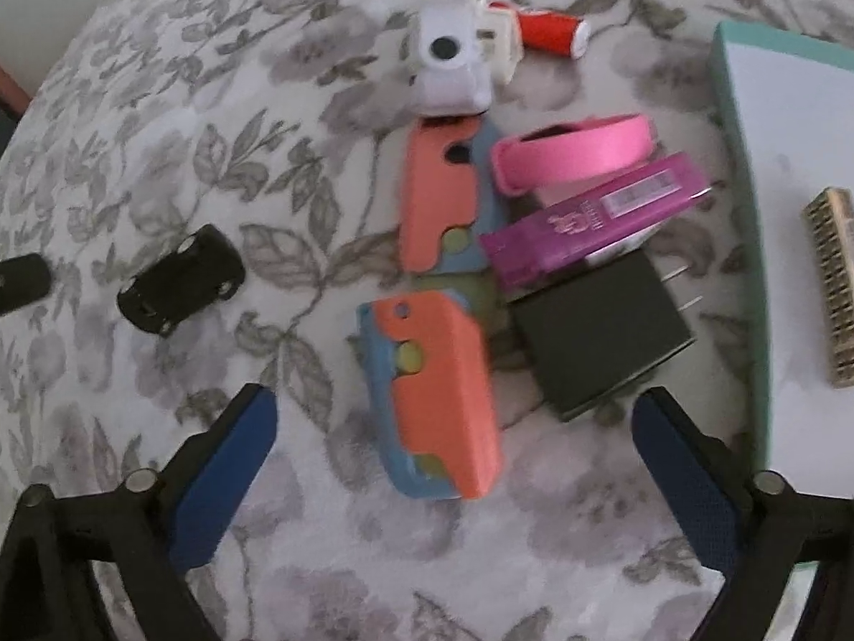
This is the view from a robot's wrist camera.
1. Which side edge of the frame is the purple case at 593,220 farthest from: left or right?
left
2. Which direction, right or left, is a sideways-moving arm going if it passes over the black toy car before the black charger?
right
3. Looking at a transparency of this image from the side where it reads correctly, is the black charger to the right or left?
right
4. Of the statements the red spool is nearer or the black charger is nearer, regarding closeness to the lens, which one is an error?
the red spool is nearer
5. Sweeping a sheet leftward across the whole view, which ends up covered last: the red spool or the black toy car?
the black toy car
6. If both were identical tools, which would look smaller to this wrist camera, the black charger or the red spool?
the red spool
